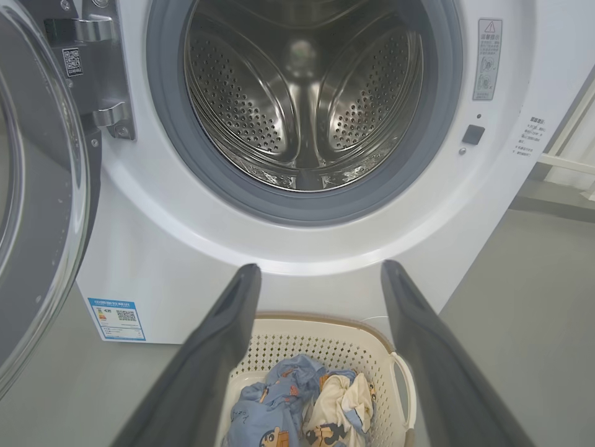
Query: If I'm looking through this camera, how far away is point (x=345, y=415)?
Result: ~16.5 in.
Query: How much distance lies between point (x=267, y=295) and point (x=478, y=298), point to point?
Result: ~23.9 in.
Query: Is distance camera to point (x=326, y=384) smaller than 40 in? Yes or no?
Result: Yes.
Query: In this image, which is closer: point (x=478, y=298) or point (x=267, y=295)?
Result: Point (x=267, y=295).
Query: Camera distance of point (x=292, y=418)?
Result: ~17.9 in.
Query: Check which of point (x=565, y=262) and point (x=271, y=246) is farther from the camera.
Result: Point (x=565, y=262).
